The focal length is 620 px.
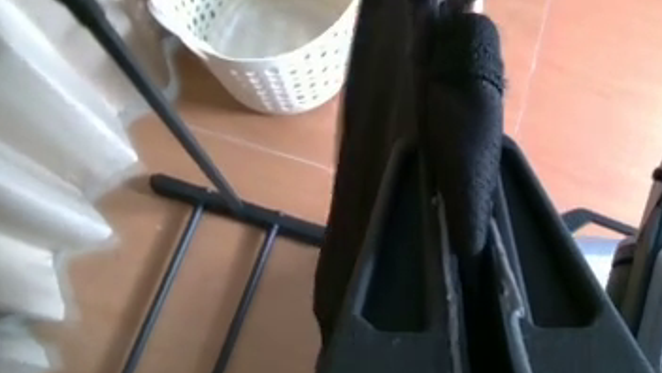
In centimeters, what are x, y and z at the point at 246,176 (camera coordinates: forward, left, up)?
(135.2, 17.6, 2.4)

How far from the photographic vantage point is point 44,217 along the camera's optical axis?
3.688ft

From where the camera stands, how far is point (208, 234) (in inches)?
51.67

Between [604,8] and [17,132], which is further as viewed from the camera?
[604,8]

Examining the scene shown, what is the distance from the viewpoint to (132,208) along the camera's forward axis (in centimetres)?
134.8

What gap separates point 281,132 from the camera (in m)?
1.381

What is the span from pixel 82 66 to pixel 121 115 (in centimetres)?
20.4

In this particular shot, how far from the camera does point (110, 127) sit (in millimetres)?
1242

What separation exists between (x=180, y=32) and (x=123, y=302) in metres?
0.551

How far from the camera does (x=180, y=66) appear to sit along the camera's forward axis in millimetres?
1460

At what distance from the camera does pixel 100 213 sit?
1.331m

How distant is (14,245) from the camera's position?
1.150 meters

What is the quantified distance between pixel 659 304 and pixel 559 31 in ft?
3.790

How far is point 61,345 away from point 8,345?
127 millimetres

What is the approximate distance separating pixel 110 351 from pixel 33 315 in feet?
0.508

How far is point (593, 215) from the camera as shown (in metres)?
1.071

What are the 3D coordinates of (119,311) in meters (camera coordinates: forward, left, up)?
(1.277, 0.410, -0.247)

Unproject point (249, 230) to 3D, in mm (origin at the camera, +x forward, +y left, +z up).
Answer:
(1308, 162, -91)

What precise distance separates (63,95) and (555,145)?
96.1 centimetres

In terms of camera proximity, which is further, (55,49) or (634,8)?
(634,8)
